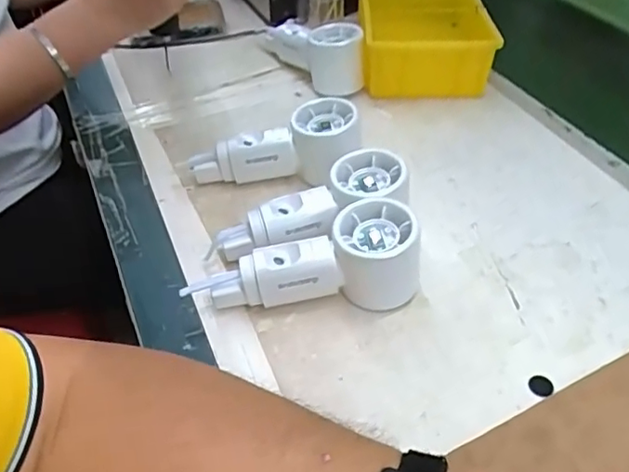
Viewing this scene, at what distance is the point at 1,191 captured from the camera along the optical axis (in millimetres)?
681

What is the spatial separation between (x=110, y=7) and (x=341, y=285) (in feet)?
1.241

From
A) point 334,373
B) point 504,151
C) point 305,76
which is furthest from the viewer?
point 305,76

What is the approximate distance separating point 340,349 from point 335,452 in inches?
4.91

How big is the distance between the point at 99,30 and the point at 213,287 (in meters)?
0.400

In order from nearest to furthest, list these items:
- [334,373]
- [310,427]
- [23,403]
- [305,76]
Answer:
[23,403], [310,427], [334,373], [305,76]

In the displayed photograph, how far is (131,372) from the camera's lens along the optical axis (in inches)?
11.52

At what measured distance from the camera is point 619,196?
50.1 cm

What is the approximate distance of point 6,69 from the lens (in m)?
0.574

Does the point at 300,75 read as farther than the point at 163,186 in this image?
Yes

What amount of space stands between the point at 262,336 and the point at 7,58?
39.5 centimetres

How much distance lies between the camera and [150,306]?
43.0 cm

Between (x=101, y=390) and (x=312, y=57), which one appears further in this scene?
(x=312, y=57)

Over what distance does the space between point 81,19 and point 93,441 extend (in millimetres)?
526

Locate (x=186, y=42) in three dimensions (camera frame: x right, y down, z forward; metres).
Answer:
(-0.164, -0.247, 0.747)

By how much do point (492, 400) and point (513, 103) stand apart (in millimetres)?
360

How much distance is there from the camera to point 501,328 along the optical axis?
1.320 feet

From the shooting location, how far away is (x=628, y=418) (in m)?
0.346

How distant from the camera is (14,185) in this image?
0.698 meters

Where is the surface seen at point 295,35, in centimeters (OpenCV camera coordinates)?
(-2.1, -22.4, 65.5)

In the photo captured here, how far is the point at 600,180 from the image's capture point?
0.520m

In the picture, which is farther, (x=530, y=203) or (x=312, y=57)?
(x=312, y=57)

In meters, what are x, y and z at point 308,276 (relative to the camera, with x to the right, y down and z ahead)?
(-0.004, 0.027, 0.393)
